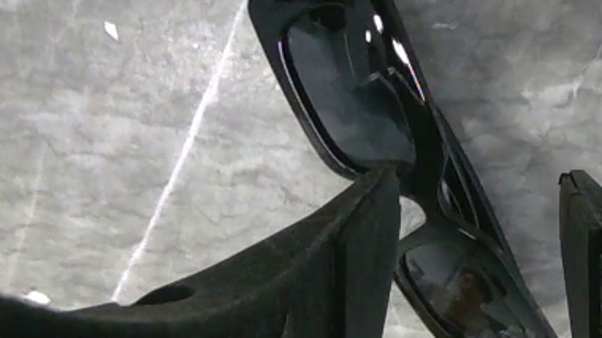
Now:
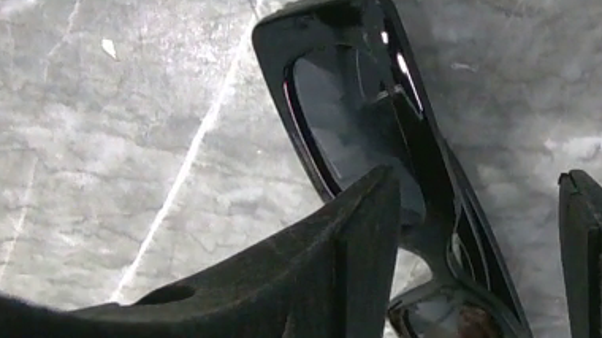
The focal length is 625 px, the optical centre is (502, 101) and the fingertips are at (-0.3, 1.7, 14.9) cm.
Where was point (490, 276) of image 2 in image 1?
[481, 228]
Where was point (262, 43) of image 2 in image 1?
[256, 15]
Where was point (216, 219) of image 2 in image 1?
[220, 190]
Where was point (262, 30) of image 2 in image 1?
[255, 3]
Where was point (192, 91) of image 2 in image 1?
[192, 67]
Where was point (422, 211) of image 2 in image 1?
[413, 159]
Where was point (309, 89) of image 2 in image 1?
[303, 57]
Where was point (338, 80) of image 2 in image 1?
[329, 47]
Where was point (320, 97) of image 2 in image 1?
[314, 64]
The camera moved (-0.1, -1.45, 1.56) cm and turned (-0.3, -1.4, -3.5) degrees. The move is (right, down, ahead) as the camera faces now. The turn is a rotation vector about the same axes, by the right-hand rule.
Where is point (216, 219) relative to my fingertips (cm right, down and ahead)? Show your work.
Same point in image 1: (220, 190)
Lens distortion: small
With the camera's turn undone = (220, 190) rotated by (0.3, 1.4, 3.5) degrees = (234, 169)
Disparity in y = 169 − 219 = -50 px
Pixels from centre = 169 − 101 = 68 px
Depth = (focal length × move down − pixels from centre × move ahead) ÷ disparity = (625 × (-1.45) − 68 × 1.56) ÷ (-50) = (-906.25 − 106.08) ÷ (-50) = -1012.33 ÷ (-50) = 20.2 cm
Right of the camera = (x − centre x) × depth ÷ focal length = (216 − 502) × 20.2 ÷ 625 = -9.2 cm
Down from the camera = (y − centre y) × depth ÷ focal length = (219 − 101) × 20.2 ÷ 625 = 3.8 cm
Offset = (right, down, depth) − fingertips = (-9.2, 3.8, 20.2) − (-0.3, 1.7, 14.9) = (-8.9, 2.1, 5.3) cm
Between the fingers? no
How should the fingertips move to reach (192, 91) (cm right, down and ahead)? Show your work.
Same point in image 1: (192, 67)
Lens distortion: small
With the camera's turn undone = (192, 67) rotated by (0.3, 1.4, 3.5) degrees = (213, 46)
Disparity in y = 46 − 91 = -45 px
Pixels from centre = 46 − 101 = -55 px
Depth = (focal length × move down − pixels from centre × move ahead) ÷ disparity = (625 × (-1.45) − (-55) × 1.56) ÷ (-45) = (-906.25 − (-85.8)) ÷ (-45) = -820.45 ÷ (-45) = 18.2 cm
Right of the camera = (x − centre x) × depth ÷ focal length = (192 − 502) × 18.2 ÷ 625 = -9.0 cm
Down from the camera = (y − centre y) × depth ÷ focal length = (91 − 101) × 18.2 ÷ 625 = -0.3 cm
Offset = (right, down, depth) − fingertips = (-9.0, -0.3, 18.2) − (-0.3, 1.7, 14.9) = (-8.7, -2.0, 3.3) cm
Between the fingers? no
